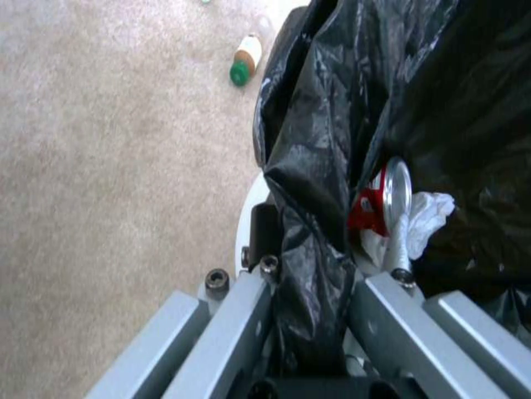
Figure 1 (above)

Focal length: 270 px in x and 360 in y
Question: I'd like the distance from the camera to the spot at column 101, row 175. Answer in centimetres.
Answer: 44.2

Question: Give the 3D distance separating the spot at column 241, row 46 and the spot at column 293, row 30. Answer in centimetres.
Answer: 53.4

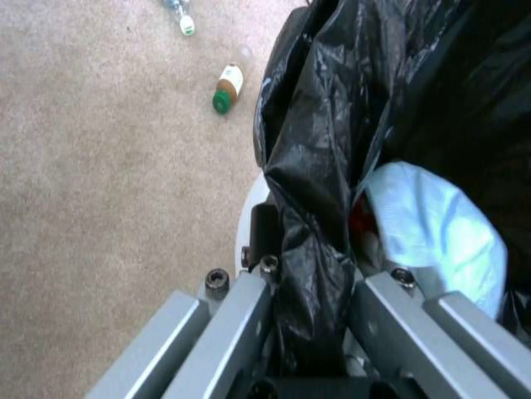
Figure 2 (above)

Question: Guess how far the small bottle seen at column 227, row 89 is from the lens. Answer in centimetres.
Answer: 60.7

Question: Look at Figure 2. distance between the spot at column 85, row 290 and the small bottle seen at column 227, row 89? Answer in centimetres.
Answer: 39.9

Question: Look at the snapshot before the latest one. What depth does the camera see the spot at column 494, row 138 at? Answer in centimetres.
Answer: 18.3

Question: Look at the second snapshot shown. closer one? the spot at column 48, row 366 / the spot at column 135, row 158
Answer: spot at column 48, row 366

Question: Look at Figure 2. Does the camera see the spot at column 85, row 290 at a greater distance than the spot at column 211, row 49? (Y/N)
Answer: N

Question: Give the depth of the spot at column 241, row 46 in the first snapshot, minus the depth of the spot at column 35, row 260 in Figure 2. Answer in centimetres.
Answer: 20.6

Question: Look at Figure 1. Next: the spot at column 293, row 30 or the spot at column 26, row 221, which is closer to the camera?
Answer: spot at column 293, row 30

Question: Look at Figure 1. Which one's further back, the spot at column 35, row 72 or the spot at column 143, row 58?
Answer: spot at column 143, row 58

